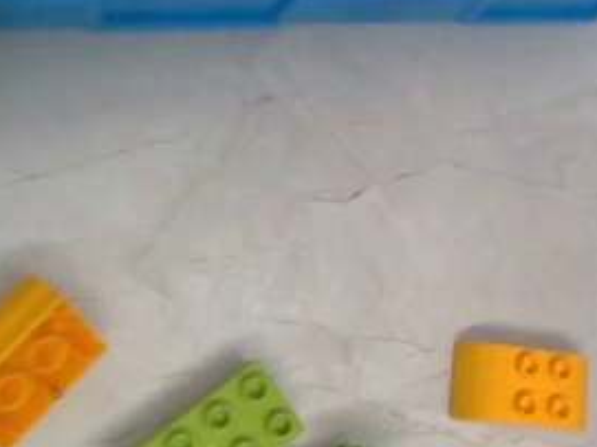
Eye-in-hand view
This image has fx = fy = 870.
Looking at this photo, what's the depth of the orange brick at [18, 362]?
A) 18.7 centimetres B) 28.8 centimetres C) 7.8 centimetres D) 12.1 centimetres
B)
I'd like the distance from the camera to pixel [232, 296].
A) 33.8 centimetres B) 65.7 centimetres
A)
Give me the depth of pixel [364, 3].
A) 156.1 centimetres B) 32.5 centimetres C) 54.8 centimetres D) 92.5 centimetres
B)
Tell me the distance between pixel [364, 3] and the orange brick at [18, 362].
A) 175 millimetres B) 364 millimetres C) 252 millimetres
A)
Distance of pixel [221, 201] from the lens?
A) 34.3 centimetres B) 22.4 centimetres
A)
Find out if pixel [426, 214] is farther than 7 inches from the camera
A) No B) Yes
B)
